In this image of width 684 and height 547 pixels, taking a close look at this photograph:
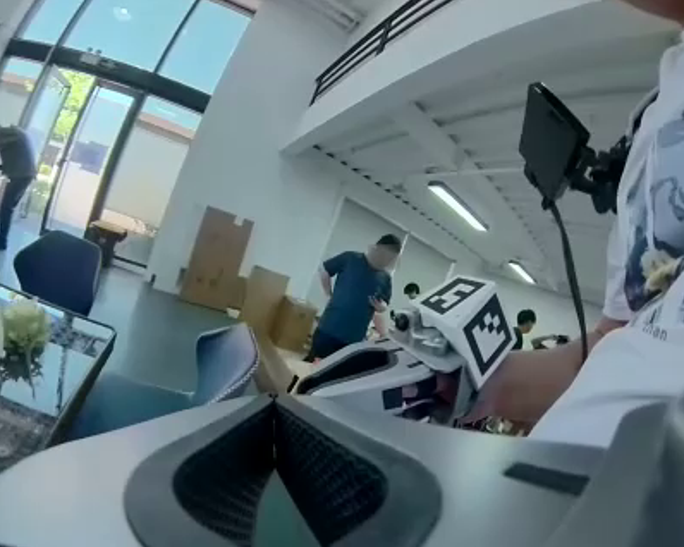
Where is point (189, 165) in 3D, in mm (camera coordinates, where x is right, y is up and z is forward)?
(-1961, 1472, 2899)

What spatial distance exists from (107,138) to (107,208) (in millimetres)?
1029

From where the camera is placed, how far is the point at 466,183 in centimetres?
325.9

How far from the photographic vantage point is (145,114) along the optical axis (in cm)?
258.5

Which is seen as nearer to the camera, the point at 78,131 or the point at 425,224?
the point at 78,131

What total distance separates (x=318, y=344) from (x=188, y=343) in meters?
1.265

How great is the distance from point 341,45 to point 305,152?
2.056 metres

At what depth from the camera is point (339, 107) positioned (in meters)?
2.198

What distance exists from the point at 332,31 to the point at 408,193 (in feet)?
9.898

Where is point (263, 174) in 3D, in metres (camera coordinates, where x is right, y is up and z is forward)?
(-1.065, 1.428, 3.444)

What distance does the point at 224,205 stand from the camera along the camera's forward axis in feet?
10.651

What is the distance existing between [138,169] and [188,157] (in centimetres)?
78.6

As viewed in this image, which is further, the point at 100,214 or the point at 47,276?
the point at 100,214

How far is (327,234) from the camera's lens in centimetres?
417.3

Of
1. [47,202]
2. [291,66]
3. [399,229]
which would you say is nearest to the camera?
[47,202]

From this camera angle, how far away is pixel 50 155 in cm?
193.2

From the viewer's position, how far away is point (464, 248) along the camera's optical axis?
19.434ft

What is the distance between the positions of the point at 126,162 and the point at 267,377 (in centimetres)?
341.6

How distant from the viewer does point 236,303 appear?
3491 mm

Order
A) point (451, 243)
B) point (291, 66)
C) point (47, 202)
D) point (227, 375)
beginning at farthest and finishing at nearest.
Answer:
point (451, 243)
point (291, 66)
point (47, 202)
point (227, 375)

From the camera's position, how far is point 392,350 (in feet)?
0.799

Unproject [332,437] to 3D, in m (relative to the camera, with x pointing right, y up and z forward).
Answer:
(-0.001, -0.052, 0.076)

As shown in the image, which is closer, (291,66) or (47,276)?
(47,276)
